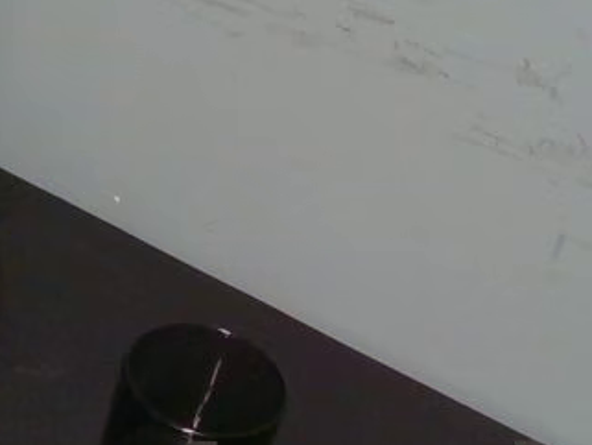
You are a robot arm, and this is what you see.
Q: Depth of pixel <224, 364> from the viewer? Use a full sentence.
A: Judging by eye, pixel <224, 364> is 322mm from the camera.
Q: From pixel <414, 425>, how far is pixel <495, 196>? Use a full sentence.
A: The actual distance between pixel <414, 425> and pixel <495, 196> is close to 132mm.
Q: Looking at this photo, would you say pixel <50, 69> is nearer to the camera than pixel <414, 425>?
A: No
